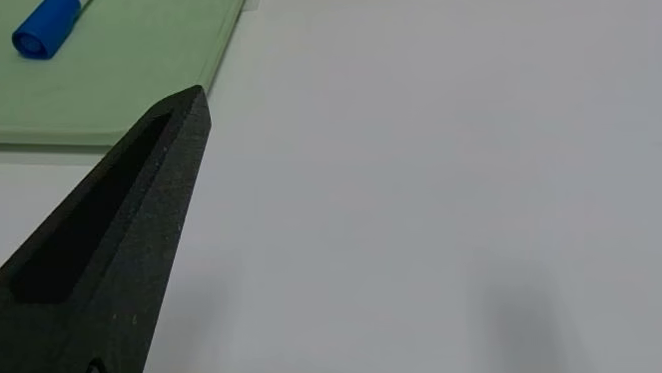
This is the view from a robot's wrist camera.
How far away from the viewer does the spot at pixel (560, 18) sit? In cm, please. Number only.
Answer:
31.1
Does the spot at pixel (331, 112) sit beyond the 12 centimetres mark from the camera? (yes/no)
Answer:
yes
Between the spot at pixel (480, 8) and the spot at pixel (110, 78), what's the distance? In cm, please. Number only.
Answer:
18.2
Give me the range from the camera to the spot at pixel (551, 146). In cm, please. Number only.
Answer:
25.3
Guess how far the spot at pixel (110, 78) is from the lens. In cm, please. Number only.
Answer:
30.1
